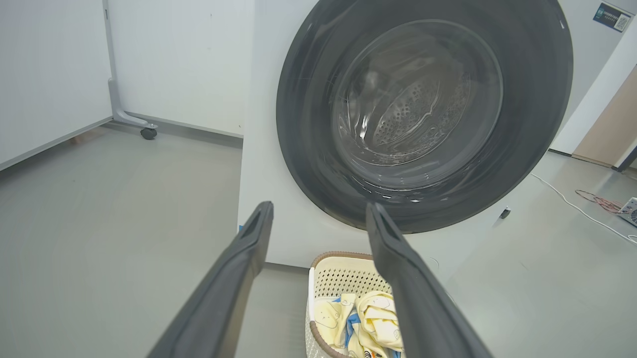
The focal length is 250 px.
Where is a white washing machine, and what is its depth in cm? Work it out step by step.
Position in the image: (412, 95)
Opposite edges: (246, 119), (549, 142)
Apparent size = √((549 - 246)² + (142 - 119)²) = 304 px
Real size ≈ 51.4 cm
Depth = focal length × real size / apparent size = 250 × 51.4 / 304 = 42.3 cm
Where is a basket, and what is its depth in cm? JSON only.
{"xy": [344, 274], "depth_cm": 56.3}
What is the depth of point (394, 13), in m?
0.347
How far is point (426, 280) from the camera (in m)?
0.068
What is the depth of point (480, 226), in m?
0.551
